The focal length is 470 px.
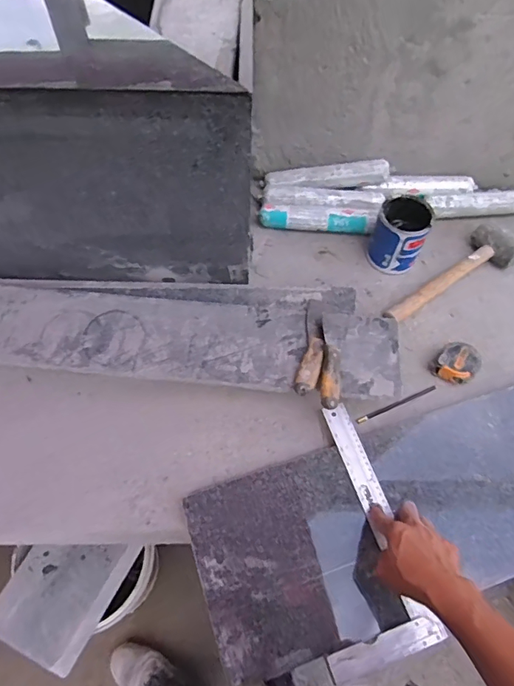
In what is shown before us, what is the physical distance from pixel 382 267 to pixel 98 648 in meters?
1.230

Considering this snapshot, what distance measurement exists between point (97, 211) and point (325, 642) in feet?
2.341

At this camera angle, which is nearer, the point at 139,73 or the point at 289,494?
the point at 139,73

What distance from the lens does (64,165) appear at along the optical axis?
2.199 feet

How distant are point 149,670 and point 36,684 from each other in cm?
30.8

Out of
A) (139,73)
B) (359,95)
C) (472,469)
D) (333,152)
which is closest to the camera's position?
(139,73)

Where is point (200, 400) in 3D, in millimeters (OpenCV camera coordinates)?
(-100, 101, 833)

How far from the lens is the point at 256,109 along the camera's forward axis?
3.088 ft

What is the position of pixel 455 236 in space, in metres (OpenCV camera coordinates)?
(0.439, -0.235, 1.042)

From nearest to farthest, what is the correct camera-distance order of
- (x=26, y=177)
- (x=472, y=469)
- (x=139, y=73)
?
1. (x=139, y=73)
2. (x=26, y=177)
3. (x=472, y=469)

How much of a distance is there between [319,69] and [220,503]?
0.790 meters

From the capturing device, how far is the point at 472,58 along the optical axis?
34.02 inches

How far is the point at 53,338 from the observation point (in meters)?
0.787

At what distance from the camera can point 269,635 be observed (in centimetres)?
64.3

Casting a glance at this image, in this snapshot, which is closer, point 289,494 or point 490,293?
point 289,494

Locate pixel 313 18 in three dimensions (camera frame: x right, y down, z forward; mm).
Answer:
(96, -553, 802)

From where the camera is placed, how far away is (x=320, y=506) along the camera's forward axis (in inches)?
28.67

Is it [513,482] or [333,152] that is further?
[333,152]

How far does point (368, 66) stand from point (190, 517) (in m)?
0.850

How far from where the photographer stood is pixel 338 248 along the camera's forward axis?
100.4cm

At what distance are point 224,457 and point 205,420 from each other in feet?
0.246

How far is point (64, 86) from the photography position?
22.72 inches

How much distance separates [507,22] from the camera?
0.817 metres
